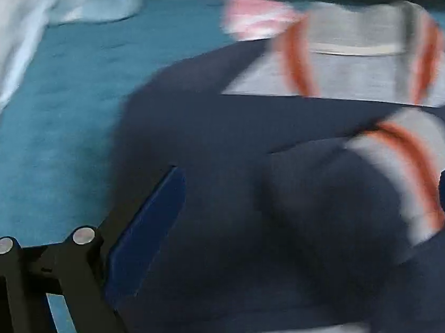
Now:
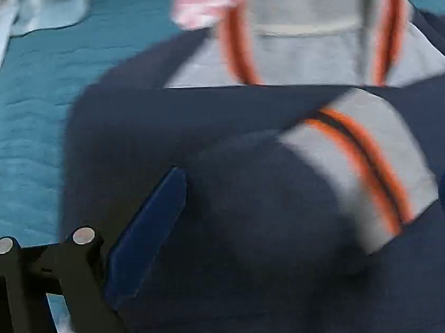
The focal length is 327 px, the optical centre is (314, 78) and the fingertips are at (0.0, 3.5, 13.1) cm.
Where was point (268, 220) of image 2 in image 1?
[334, 217]
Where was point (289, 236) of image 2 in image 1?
[355, 228]
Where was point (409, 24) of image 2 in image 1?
[443, 53]
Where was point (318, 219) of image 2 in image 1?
[377, 217]
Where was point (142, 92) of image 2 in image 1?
[203, 95]
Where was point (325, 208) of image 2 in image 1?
[384, 207]
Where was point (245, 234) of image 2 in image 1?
[311, 229]
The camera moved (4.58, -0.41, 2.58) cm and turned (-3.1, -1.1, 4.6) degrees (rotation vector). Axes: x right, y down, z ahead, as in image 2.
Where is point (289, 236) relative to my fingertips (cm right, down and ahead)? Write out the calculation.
Same point in image 1: (355, 228)
Lens distortion: too large to triangulate
Depth ≈ 14.5 cm
Right of the camera ≈ -1.2 cm
Down from the camera ≈ 7.6 cm
Offset = (right, down, depth) - fingertips = (-1.2, 7.6, 14.5) - (0.0, 3.5, 13.1) = (-1.2, 4.1, 1.4) cm
Between the fingers? no
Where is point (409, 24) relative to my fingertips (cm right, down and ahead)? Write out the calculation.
Same point in image 1: (443, 53)
Lens distortion: too large to triangulate
Depth ≈ 25.8 cm
Right of the camera ≈ 7.8 cm
Down from the camera ≈ -4.5 cm
Offset = (right, down, depth) - fingertips = (7.8, -4.5, 25.8) - (0.0, 3.5, 13.1) = (7.8, -8.0, 12.7) cm
Between the fingers? no
